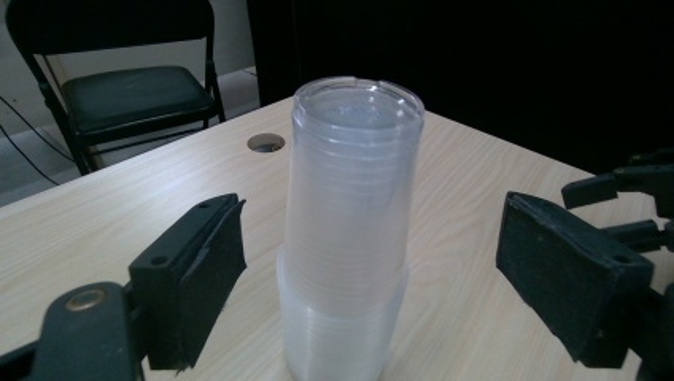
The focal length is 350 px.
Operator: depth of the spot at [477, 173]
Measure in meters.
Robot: 0.432 m.
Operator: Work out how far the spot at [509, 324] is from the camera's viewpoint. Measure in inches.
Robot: 10.7 in.
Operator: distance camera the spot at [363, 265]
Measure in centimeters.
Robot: 15.1 cm.
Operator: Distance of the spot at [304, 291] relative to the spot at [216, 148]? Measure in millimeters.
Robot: 323 mm.
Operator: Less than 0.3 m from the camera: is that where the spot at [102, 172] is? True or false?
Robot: False.
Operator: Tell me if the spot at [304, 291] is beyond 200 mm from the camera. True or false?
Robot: False.
